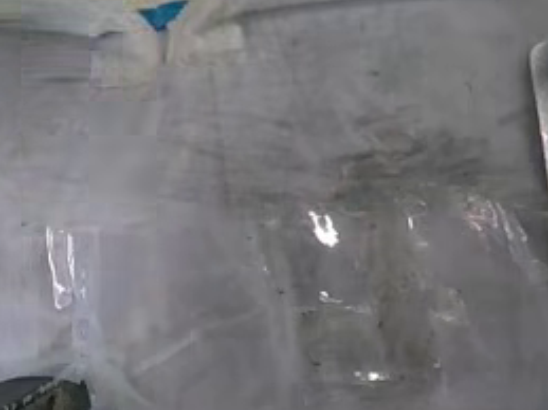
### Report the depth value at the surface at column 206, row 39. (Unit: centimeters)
16.5 centimeters.

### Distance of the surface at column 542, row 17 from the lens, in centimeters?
15.5 centimeters.

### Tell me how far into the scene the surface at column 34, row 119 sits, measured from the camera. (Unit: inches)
5.9 inches.

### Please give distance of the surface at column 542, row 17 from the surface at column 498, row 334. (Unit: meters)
0.069 meters.

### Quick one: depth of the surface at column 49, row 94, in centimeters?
15.5 centimeters.

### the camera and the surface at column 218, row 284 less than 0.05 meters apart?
No.

